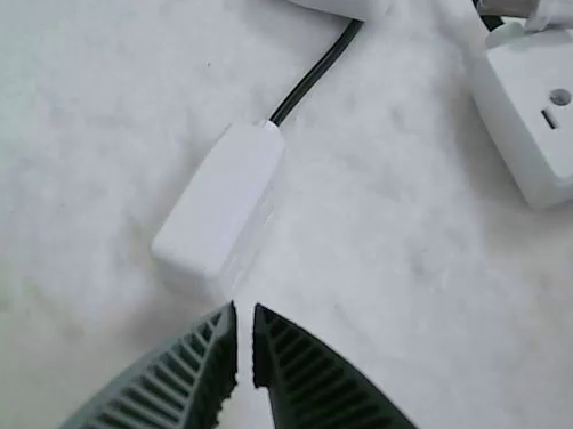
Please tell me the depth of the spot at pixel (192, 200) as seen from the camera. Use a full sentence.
The camera sees the spot at pixel (192, 200) at a depth of 14 centimeters.
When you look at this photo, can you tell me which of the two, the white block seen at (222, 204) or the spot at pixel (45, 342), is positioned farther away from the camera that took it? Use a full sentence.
Measured from the camera, the farther of the white block seen at (222, 204) and the spot at pixel (45, 342) is the spot at pixel (45, 342).
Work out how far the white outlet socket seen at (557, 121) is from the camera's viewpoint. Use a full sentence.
The distance between the lens and the white outlet socket seen at (557, 121) is 14 centimeters.
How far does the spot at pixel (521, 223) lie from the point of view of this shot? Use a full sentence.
The camera is separated from the spot at pixel (521, 223) by 15 centimeters.
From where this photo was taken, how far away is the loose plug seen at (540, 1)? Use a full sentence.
The distance between the lens and the loose plug seen at (540, 1) is 15 centimeters.
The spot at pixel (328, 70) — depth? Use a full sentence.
The camera sees the spot at pixel (328, 70) at a depth of 18 centimeters.
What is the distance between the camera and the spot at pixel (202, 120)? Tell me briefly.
The depth of the spot at pixel (202, 120) is 18 centimeters.
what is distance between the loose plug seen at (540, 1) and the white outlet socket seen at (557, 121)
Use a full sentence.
As the crow flies, the loose plug seen at (540, 1) to the white outlet socket seen at (557, 121) is 4 centimeters.
